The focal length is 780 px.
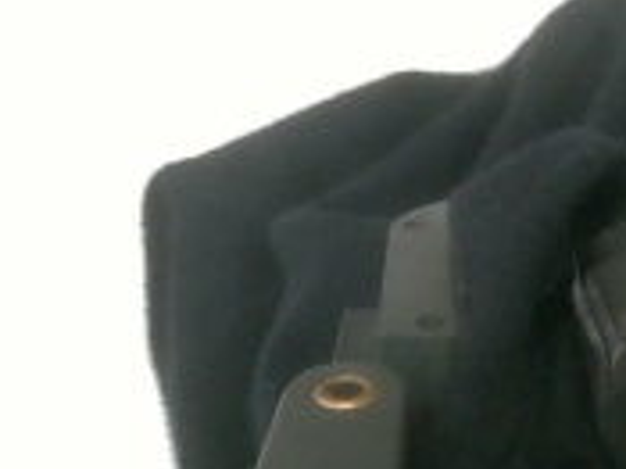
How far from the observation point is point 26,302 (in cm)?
19.0

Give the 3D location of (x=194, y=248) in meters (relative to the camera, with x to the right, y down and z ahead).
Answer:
(-0.024, 0.003, 0.168)

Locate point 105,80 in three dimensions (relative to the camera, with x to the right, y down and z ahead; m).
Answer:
(-0.058, -0.044, 0.231)

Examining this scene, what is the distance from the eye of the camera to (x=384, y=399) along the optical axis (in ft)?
0.233

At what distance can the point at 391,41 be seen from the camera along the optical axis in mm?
229

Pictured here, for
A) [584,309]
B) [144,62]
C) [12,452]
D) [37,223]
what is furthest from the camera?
[144,62]

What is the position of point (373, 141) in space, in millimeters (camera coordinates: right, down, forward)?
(14, -21, 171)

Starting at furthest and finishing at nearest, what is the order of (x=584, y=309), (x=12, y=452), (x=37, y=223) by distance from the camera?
(x=37, y=223)
(x=12, y=452)
(x=584, y=309)

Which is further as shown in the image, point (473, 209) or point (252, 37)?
point (252, 37)

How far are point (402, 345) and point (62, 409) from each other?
0.114 meters

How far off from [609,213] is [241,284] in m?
0.083

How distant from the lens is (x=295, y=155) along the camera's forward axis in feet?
0.563

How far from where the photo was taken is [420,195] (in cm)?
16.1

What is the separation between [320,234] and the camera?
0.492 feet

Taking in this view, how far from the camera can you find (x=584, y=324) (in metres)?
0.085

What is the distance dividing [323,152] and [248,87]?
61 millimetres

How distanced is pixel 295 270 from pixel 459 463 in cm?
7.4

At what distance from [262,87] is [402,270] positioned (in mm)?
139

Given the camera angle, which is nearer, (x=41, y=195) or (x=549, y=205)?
(x=549, y=205)

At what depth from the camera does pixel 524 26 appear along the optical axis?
227 millimetres

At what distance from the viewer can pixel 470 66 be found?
0.719 feet

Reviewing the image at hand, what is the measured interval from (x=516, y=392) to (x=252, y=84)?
157mm

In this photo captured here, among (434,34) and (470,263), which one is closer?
(470,263)
